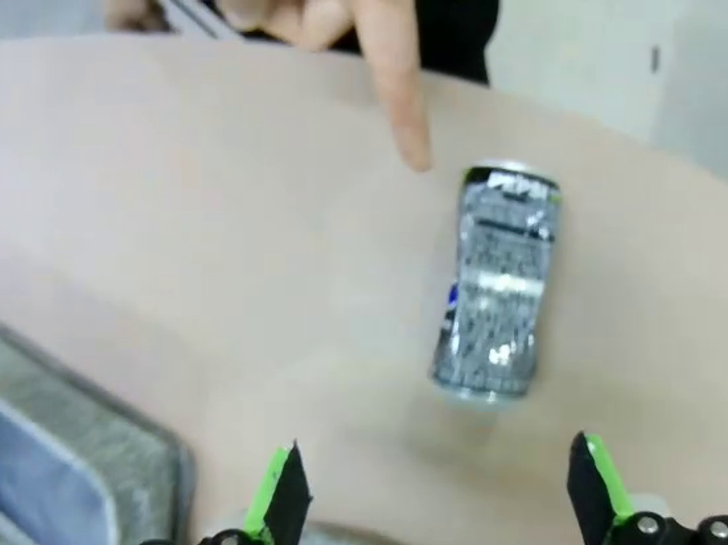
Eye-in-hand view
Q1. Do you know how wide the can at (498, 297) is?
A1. 42 mm

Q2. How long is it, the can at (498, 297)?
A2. 107 mm

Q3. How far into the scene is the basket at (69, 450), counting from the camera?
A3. 223 mm

